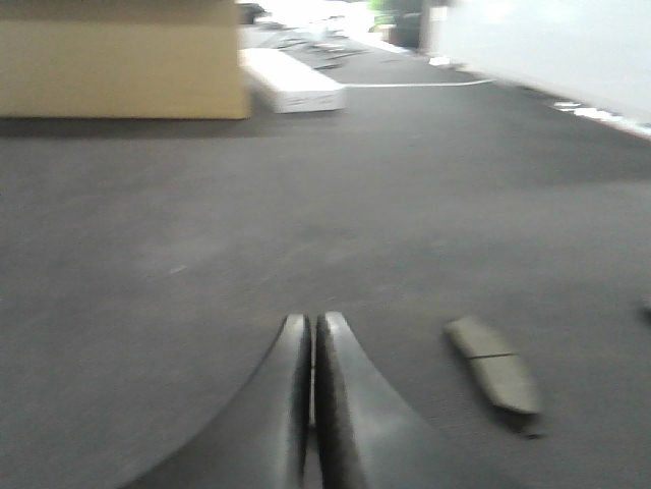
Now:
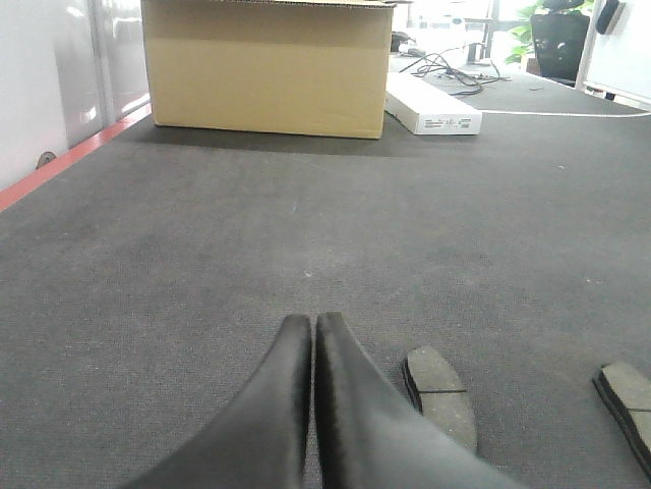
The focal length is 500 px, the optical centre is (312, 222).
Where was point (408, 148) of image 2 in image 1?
[273, 127]
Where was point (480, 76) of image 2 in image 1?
[339, 49]
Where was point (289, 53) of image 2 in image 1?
[138, 32]
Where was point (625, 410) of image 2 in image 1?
[472, 357]
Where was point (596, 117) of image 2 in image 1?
[442, 86]
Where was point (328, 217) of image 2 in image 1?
[196, 205]
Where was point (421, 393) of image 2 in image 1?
hidden
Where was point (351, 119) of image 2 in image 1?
[214, 100]
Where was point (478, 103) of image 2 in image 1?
[339, 77]
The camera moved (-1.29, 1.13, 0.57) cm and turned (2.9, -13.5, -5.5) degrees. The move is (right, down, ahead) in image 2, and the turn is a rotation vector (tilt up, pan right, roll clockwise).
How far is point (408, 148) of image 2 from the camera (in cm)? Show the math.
Match in image 1: (273, 127)
Lens distortion: small
Corrected for the turn = (273, 127) rotated by (-2.9, 13.5, 5.5) degrees = (399, 155)
Shift in x = 399 - 408 = -9 px, too small to triangulate
Depth ≈ 94.1 cm
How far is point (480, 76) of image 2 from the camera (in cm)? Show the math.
Match in image 1: (339, 49)
Lens distortion: small
Corrected for the turn = (339, 49) rotated by (-2.9, 13.5, 5.5) degrees = (475, 79)
Shift in x = 475 - 480 = -5 px, too small to triangulate
Depth ≈ 190.7 cm
